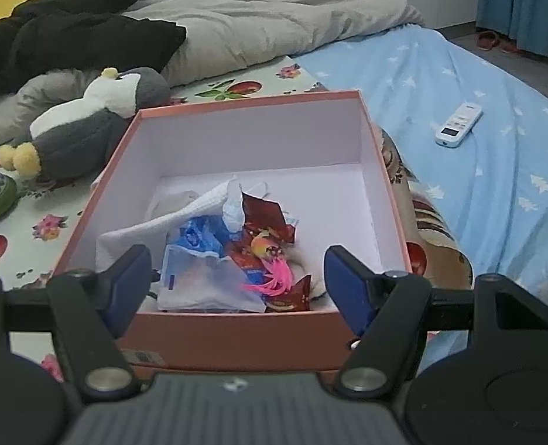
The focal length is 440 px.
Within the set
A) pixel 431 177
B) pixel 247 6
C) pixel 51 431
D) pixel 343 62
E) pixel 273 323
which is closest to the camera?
pixel 51 431

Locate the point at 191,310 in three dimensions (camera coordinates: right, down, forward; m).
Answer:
(-0.074, 0.081, 0.388)

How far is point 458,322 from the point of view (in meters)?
0.095

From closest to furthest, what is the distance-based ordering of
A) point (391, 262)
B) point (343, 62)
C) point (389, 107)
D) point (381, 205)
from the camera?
point (391, 262)
point (381, 205)
point (389, 107)
point (343, 62)

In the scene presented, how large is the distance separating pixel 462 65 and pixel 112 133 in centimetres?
72.2

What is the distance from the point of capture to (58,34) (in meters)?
0.743

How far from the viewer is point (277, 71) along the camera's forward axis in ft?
2.901

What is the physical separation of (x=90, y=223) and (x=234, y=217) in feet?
0.506

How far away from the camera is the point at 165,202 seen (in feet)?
1.988

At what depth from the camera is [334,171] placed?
61.5 cm

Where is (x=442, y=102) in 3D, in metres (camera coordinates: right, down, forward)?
(0.310, -0.207, 0.725)

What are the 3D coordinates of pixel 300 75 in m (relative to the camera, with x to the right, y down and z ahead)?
(0.057, -0.296, 0.848)

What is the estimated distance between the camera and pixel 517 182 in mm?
545

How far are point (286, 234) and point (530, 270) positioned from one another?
0.299 meters

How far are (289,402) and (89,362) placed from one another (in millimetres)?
34

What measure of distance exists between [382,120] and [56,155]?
20.60 inches

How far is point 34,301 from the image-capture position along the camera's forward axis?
87 millimetres

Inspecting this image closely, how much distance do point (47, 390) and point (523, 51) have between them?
2.680 meters

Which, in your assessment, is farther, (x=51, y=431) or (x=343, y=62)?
(x=343, y=62)

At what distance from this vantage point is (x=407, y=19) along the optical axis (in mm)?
1024

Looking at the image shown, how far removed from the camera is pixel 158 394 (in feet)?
0.202

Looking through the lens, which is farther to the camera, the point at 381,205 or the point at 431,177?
the point at 431,177

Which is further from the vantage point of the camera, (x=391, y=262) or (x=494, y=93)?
(x=494, y=93)
